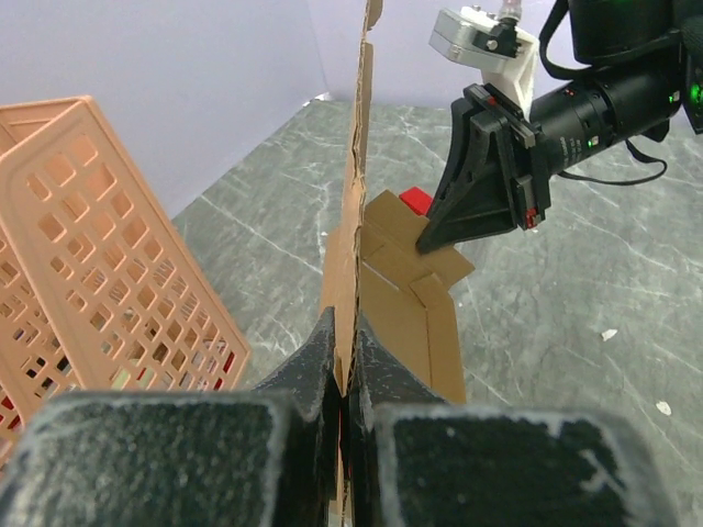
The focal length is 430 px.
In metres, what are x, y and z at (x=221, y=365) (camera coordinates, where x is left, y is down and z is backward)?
(0.119, 0.091, -0.395)

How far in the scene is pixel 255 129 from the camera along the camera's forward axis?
770 mm

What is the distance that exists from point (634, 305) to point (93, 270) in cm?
43.8

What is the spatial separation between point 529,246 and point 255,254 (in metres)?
0.328

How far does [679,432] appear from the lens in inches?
12.23

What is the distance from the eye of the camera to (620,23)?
0.858 ft

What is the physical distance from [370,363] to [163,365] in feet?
0.907

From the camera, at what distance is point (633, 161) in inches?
20.82

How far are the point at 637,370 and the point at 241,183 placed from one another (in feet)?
1.868

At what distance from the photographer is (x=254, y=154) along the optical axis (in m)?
0.744

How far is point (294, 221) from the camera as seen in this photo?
58.5 centimetres

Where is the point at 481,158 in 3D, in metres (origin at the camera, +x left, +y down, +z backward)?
(-0.089, -0.073, -0.292)

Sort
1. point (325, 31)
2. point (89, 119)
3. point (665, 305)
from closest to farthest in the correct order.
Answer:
point (89, 119), point (665, 305), point (325, 31)

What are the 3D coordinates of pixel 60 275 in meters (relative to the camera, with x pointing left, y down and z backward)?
(0.166, 0.005, -0.244)

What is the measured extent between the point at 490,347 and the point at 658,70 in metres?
0.243

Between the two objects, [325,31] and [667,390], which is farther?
[325,31]

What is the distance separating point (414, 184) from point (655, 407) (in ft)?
1.217

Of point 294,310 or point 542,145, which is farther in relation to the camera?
point 294,310

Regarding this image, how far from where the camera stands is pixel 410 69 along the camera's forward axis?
75.8cm

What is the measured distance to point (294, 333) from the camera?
0.448m

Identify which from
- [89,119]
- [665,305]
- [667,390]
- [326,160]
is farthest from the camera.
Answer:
[326,160]

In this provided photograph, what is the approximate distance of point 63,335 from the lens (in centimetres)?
24.5

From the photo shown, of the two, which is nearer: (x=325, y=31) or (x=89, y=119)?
(x=89, y=119)
